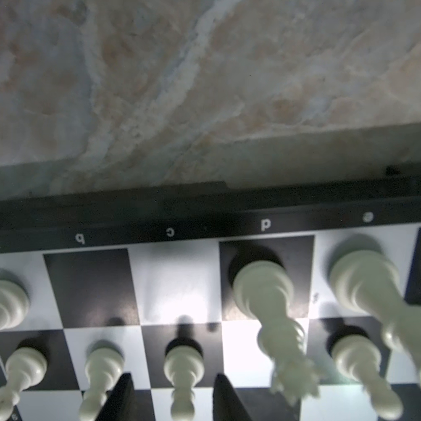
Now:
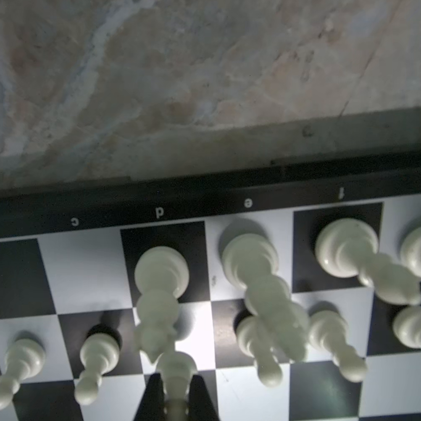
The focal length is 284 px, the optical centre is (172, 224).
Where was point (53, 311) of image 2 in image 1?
[137, 322]
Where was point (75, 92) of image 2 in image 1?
[171, 87]
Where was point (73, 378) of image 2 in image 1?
[151, 388]
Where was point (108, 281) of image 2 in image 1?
[199, 294]
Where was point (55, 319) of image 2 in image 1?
[137, 330]
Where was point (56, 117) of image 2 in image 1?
[146, 115]
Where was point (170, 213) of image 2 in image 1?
[278, 225]
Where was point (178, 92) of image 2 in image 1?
[287, 88]
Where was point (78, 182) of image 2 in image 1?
[165, 186]
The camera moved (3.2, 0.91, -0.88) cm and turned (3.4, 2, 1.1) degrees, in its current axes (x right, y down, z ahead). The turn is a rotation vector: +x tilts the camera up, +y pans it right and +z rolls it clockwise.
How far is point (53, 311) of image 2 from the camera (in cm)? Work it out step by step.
Same point in image 1: (137, 322)
Lens distortion: small, but non-square pixels can throw off triangulation
Depth by eye ≈ 11.6 cm
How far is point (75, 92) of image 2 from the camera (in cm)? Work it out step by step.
Same point in image 1: (171, 87)
Lens distortion: small, but non-square pixels can throw off triangulation
Depth by eye ≈ 10.7 cm
